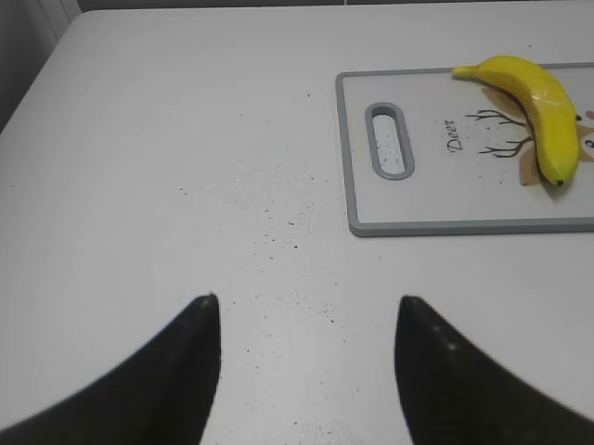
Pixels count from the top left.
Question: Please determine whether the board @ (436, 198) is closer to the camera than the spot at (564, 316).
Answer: no

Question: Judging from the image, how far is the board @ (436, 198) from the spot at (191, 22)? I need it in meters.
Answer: Looks like 0.421 meters.

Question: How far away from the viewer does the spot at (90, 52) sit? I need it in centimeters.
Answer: It's about 58.9 centimeters away.

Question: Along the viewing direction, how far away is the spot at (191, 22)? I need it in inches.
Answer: 24.6 inches or so.

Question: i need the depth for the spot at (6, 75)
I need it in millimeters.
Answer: The spot at (6, 75) sits about 574 millimeters away.

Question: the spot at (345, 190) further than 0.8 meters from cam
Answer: no

